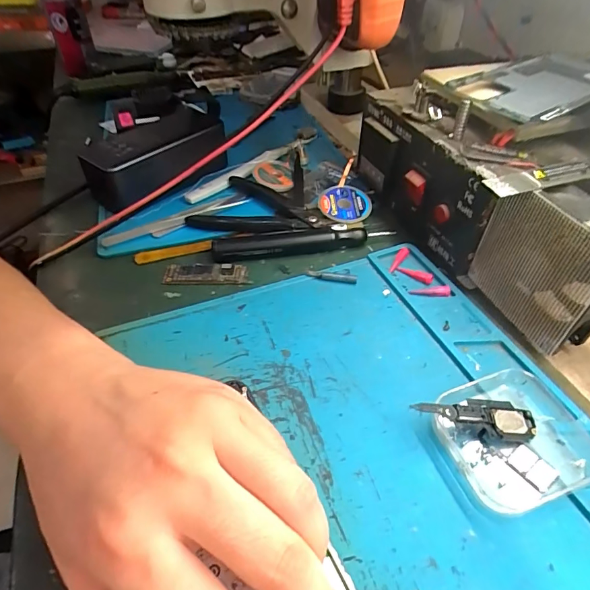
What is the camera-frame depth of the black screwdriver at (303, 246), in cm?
33.0
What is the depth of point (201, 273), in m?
0.310
